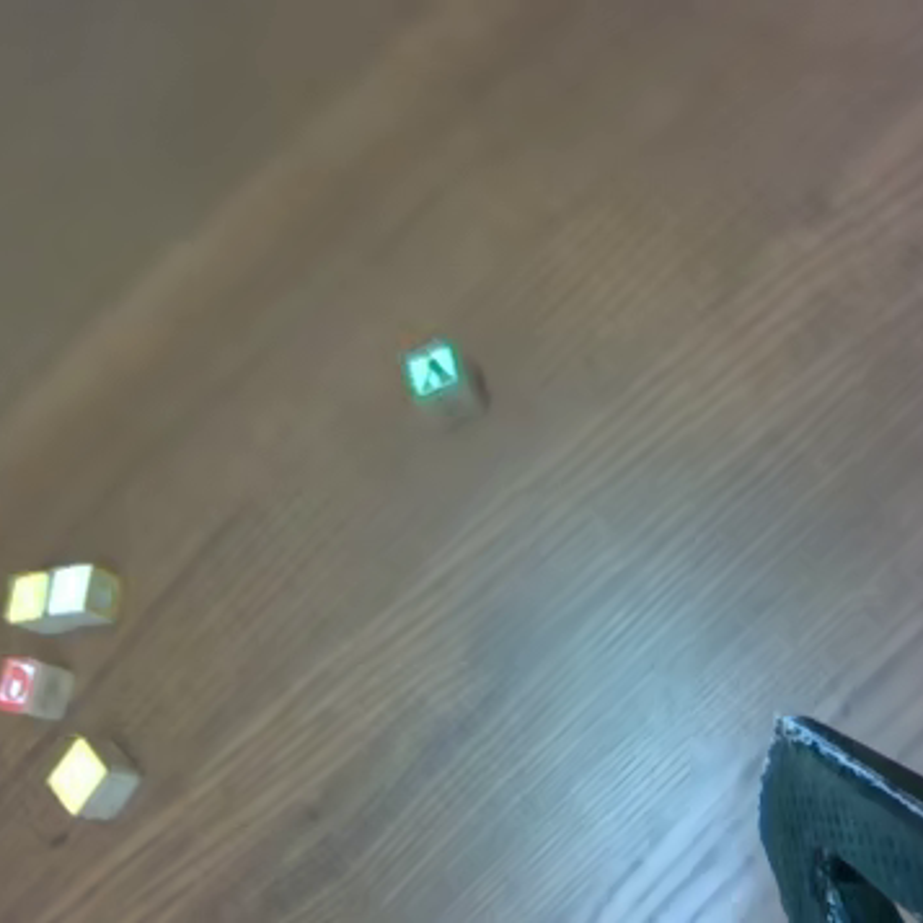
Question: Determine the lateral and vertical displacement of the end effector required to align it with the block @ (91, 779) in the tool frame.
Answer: 5.5 inches left / 10.6 inches down

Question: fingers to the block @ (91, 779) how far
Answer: approximately 15.7 inches

